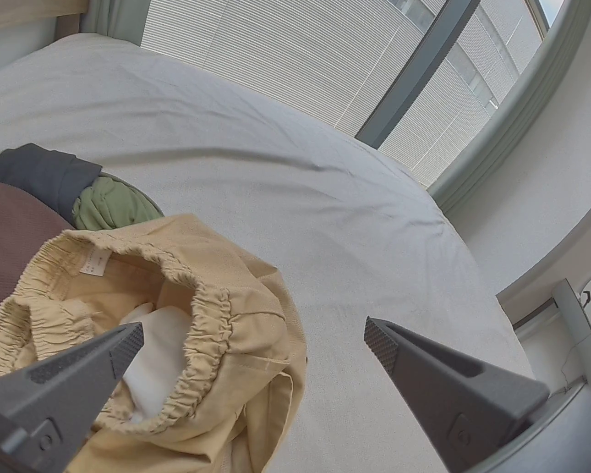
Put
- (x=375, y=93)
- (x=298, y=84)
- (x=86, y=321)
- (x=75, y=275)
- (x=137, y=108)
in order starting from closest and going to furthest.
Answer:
1. (x=86, y=321)
2. (x=75, y=275)
3. (x=137, y=108)
4. (x=298, y=84)
5. (x=375, y=93)

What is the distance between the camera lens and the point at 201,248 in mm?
189

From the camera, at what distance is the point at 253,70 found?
97.2 cm

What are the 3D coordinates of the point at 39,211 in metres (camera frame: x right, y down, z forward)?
(-0.240, -0.016, 0.144)

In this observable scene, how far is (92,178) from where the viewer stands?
0.207m

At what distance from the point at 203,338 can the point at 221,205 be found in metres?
0.285

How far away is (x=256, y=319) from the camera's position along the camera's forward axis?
0.468 feet

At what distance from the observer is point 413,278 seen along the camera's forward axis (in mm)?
565

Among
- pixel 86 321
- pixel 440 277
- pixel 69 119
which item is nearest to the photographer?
pixel 86 321

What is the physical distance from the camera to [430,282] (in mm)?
608

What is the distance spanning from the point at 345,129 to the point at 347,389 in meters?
1.408

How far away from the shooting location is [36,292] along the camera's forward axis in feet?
0.374

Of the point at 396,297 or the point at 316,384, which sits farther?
the point at 396,297

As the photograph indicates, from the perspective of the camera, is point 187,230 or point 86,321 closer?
point 86,321

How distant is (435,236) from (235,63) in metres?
1.160

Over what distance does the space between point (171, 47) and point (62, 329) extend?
1188 mm

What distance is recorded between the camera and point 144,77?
1.613 ft

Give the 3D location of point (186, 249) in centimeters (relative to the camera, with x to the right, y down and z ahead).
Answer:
(-8.3, 1.1, 17.1)

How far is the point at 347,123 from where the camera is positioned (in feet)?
4.444

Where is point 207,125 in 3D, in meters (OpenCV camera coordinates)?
(-0.200, -0.259, 0.490)

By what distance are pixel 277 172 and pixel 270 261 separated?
0.248 m

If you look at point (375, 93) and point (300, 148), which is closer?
point (300, 148)

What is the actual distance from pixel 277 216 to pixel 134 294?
283mm
